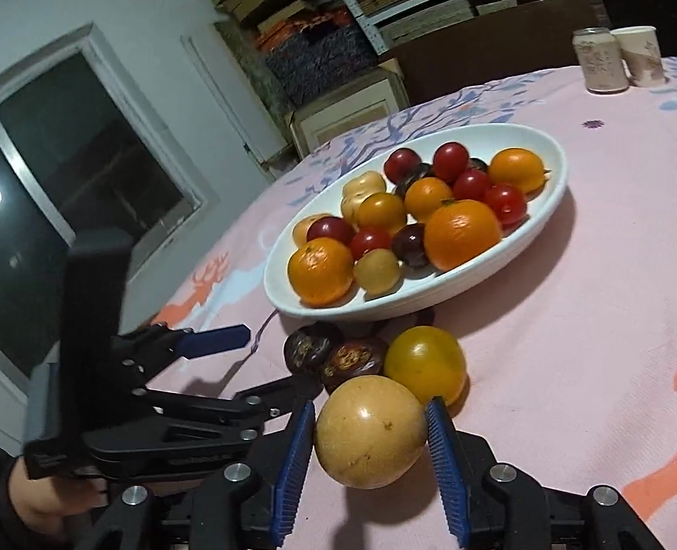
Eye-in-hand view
Relative to the camera, the spot at (482,253) sits at a depth of 17.4cm.
The depth of the round yellow fruit near (370,440) is 9.6cm.
From the spot at (360,536) to the round yellow fruit near (370,440) it is 6.3cm.
The extra depth of the spot at (360,536) over the spot at (297,448) is 3.1cm.
The camera is separated from the spot at (629,365) by 10.5cm.
